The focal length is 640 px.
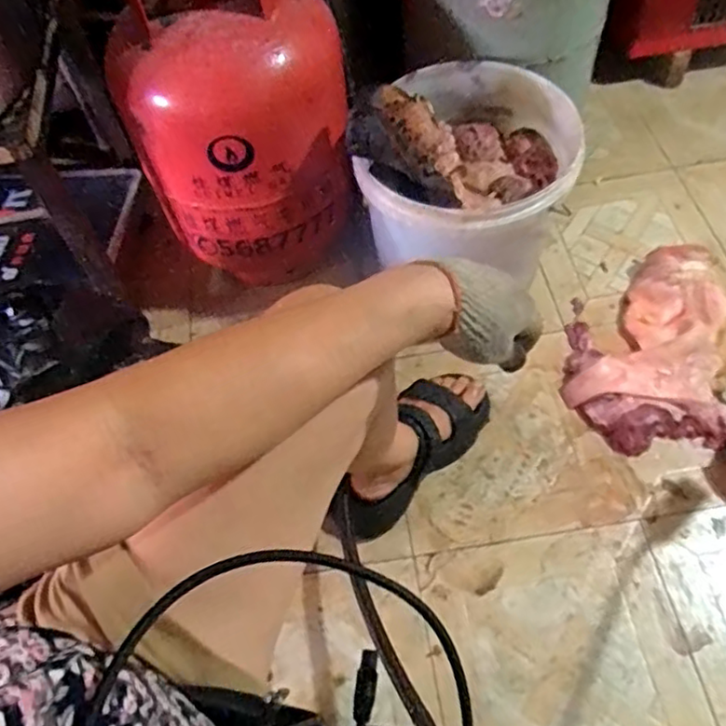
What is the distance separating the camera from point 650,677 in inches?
31.01

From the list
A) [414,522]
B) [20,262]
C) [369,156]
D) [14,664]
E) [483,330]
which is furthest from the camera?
[20,262]

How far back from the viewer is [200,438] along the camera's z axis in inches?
14.66

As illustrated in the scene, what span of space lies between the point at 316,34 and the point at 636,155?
746 mm

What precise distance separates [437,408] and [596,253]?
470 mm

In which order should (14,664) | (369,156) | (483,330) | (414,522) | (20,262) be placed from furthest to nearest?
(20,262), (414,522), (369,156), (483,330), (14,664)

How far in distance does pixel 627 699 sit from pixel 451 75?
0.85 metres

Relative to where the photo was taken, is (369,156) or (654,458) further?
(654,458)

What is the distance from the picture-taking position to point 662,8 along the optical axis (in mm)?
1227

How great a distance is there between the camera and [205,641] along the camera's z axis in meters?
0.46

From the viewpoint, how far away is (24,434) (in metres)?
0.32

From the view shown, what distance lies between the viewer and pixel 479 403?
92.9 cm

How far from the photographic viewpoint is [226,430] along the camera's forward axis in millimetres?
376

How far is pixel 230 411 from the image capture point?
0.38 meters

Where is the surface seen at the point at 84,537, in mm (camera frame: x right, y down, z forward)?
(-143, 88, 334)

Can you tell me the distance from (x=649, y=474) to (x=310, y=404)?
67.9cm

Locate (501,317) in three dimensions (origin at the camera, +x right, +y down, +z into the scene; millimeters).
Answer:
(96, -33, 444)

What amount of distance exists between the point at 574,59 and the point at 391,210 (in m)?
0.45

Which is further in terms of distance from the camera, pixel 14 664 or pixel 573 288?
pixel 573 288

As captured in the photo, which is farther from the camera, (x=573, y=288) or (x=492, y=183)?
(x=573, y=288)

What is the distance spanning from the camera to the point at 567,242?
1144 mm

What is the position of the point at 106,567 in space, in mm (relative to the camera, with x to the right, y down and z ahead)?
(-175, 137, 444)

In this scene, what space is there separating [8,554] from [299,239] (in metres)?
0.75
